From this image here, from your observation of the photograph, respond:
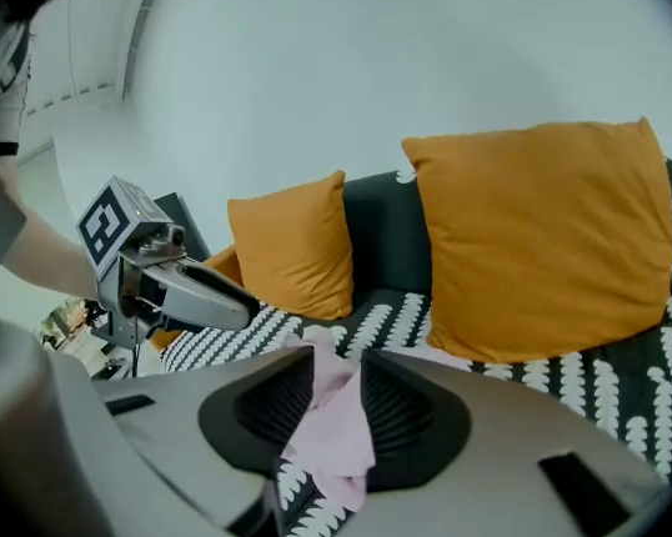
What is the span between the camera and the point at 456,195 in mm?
253

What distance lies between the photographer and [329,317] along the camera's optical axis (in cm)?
47.9

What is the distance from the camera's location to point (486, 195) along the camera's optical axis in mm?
224

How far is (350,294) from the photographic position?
19.04 inches

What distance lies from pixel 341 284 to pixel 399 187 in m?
0.277

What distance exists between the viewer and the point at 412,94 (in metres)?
0.365

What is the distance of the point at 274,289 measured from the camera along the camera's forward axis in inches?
21.56

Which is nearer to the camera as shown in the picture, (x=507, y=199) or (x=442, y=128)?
(x=507, y=199)

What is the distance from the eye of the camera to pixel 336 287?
1.539 feet

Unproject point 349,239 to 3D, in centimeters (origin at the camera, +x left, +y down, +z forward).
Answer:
(-3.3, -7.3, 46.8)

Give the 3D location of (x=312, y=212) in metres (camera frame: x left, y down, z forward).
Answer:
(0.055, -0.131, 0.433)

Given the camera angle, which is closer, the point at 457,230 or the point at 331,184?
the point at 457,230

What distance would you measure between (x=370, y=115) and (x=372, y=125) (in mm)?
32

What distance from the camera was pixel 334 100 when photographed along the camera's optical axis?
1.539 ft

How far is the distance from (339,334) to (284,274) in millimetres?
217

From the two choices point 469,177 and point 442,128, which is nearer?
point 469,177

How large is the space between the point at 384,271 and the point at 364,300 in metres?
0.101

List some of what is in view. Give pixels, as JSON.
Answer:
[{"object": "cloth", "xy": [337, 426]}]
